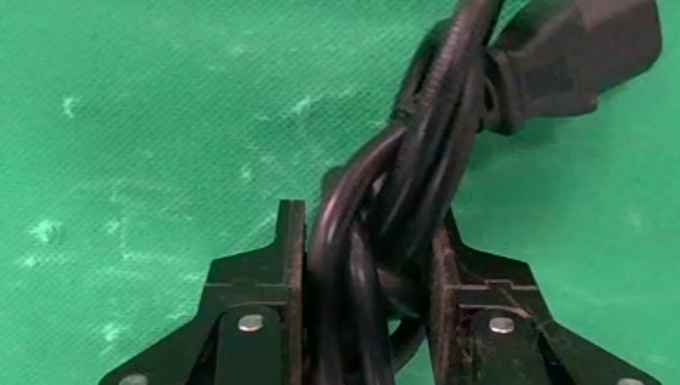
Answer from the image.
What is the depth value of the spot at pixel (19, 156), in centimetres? Somewhere near 18 cm.
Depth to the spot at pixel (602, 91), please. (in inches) That's 6 in.
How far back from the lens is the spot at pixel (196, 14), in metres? That's 0.17 m.
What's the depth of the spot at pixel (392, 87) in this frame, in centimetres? Approximately 18 cm.
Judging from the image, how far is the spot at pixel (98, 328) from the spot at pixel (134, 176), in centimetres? They're about 4 cm apart.
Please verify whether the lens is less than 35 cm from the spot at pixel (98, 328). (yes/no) yes
